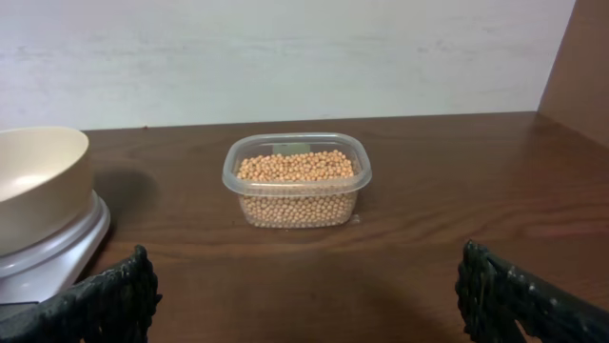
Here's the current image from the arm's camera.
side offset from the fingertips to the bowl at (32, 171): Left: 0.310m
gripper advance to level with the scale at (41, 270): 0.140m
sideways move to the scale: Left: 0.236m
